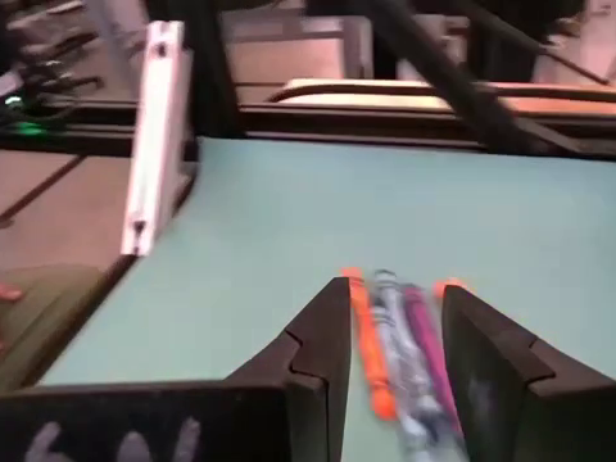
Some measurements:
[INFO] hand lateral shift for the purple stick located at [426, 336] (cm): right by 2
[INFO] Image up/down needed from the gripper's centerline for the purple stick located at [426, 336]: down
